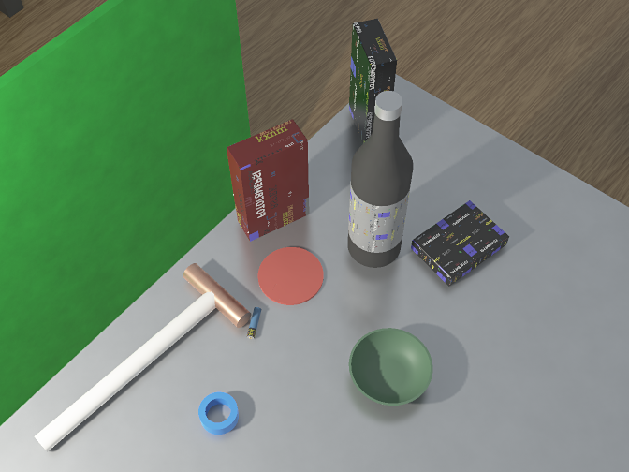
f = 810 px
### What depth does the camera see the hammer at 148,353 at?
(A) 69 inches (B) 41 inches
B

### Could you tell me how far apart the hammer at 148,353 and the battery at 254,323 really are?
(A) 16 inches (B) 6 inches (C) 9 inches
B

### how far the box at 369,73 from pixel 558,427
(A) 21 inches (B) 10 inches (C) 96 inches (D) 45 inches
A

### i need the depth for the box at 369,73
(A) 77 inches (B) 44 inches (C) 136 inches
B

### Which is nearer to the camera, would you say: pixel 304,121 or the battery at 254,323?
(A) the battery at 254,323 (B) pixel 304,121
A

### Okay, pixel 123,282 versus pixel 398,376: which one's closer to the camera?
(A) pixel 123,282 (B) pixel 398,376
B

### I need to know which of pixel 22,6 and pixel 390,361 is farther from the camera.
(A) pixel 22,6 (B) pixel 390,361
A

